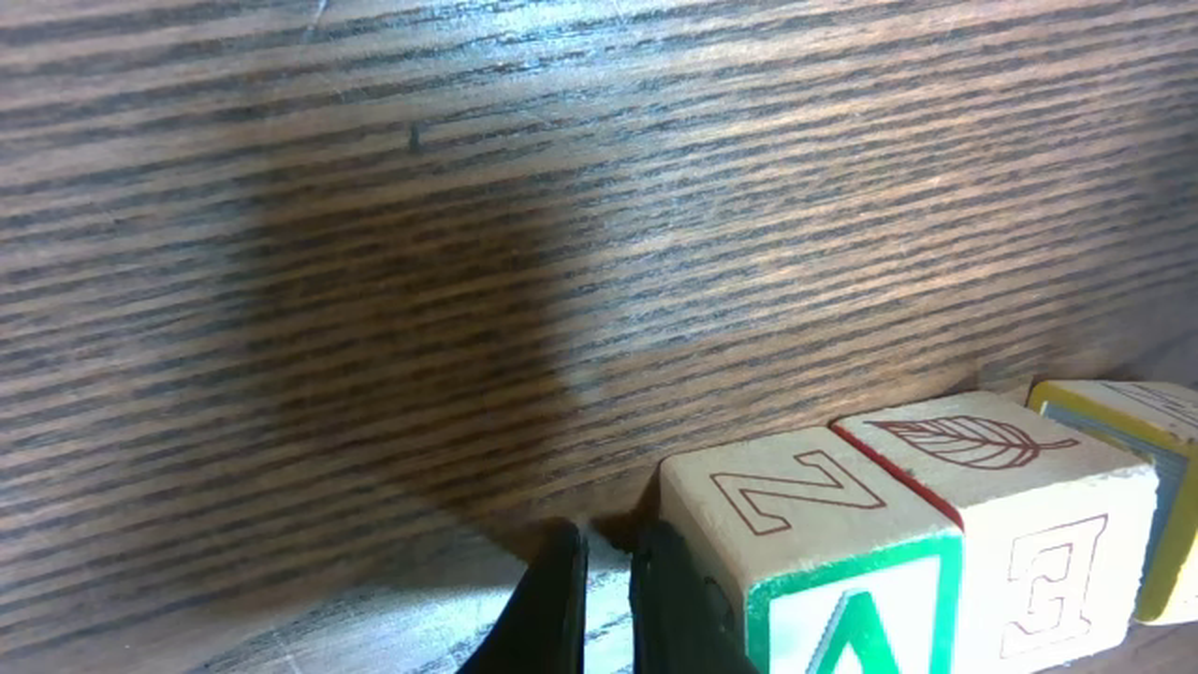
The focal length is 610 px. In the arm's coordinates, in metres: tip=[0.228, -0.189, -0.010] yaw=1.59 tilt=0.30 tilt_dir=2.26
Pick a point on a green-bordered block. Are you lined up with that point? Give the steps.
Green-bordered block: at (826, 549)
Spot straight below the gripper: (593, 545)
Offset right in the image ~ 0.022 m
Offset up in the image ~ 0.015 m
Image right, in the arm's axes = (cos(yaw), sin(yaw)) = (cos(1.59), sin(1.59)) = (-0.019, 1.000)
Image up, in the arm's axes = (-sin(yaw), cos(yaw)) = (-1.000, -0.019)
Move = offset right * image right + offset up * image up = 0.022 * (-0.019, 1.000) + 0.015 * (-1.000, -0.019) = (-0.015, 0.022) m
Goal = tip + move = (0.228, -0.189) + (-0.015, 0.022) = (0.213, -0.167) m
Length of the move = sqrt((-0.015)**2 + 0.022**2) = 0.027 m
Lined up (within 0.02 m)? 0.027 >= 0.02, so no
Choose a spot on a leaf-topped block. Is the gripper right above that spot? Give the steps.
Leaf-topped block: at (1045, 495)
Spot straight below the gripper: (593, 545)
Offset right in the image ~ 0.052 m
Offset up in the image ~ 0.019 m
Image right, in the arm's axes = (cos(yaw), sin(yaw)) = (cos(1.59), sin(1.59)) = (-0.019, 1.000)
Image up, in the arm's axes = (-sin(yaw), cos(yaw)) = (-1.000, -0.019)
Move = offset right * image right + offset up * image up = 0.052 * (-0.019, 1.000) + 0.019 * (-1.000, -0.019) = (-0.020, 0.052) m
Goal = tip + move = (0.228, -0.189) + (-0.020, 0.052) = (0.208, -0.137) m
Length of the move = sqrt((-0.020)**2 + 0.052**2) = 0.056 m
Lined up (within 0.02 m)? 0.056 >= 0.02, so no
